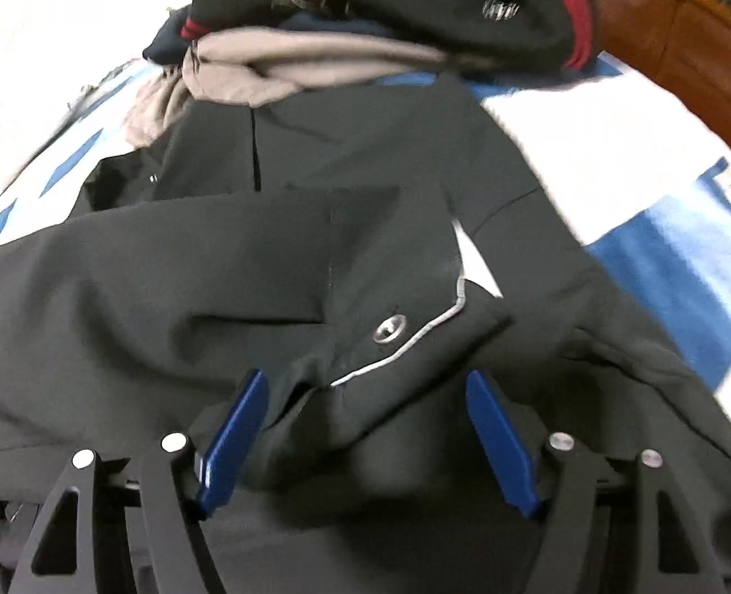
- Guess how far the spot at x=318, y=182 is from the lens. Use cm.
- The spot at x=318, y=182 sits about 22.3 centimeters away.
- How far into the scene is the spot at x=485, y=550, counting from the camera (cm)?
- Its depth is about 11.3 centimeters.
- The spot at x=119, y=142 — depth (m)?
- It's about 0.417 meters away.
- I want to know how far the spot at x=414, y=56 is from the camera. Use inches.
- It's roughly 11.5 inches from the lens.
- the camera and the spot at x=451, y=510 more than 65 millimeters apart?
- Yep.
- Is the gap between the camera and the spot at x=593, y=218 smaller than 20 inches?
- Yep.
